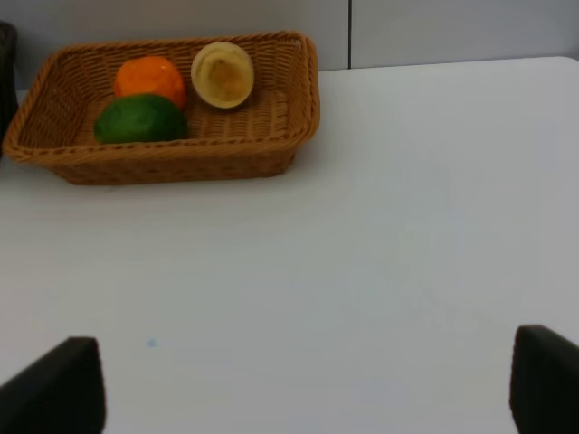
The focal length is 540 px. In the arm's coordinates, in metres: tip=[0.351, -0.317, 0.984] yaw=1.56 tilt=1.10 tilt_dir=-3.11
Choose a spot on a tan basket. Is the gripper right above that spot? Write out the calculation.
Tan basket: at (251, 140)
Where the gripper would land: below the image
Offset right in the image ≈ -0.054 m
Offset up in the image ≈ 0.311 m
Image right, in the arm's axes = (cos(yaw), sin(yaw)) = (cos(1.56), sin(1.56)) = (0.011, 1.000)
Image up, in the arm's axes = (-sin(yaw), cos(yaw)) = (-1.000, 0.011)
Move = offset right · image right + offset up · image up = -0.054 · (0.011, 1.000) + 0.311 · (-1.000, 0.011) = (-0.312, -0.051) m
Target = tip + move = (0.351, -0.317) + (-0.312, -0.051) = (0.039, -0.368) m
Length of the move = √((-0.312)² + (-0.051)²) = 0.316 m
Lined up (within 0.02 m)? 0.316 ≥ 0.02, so no
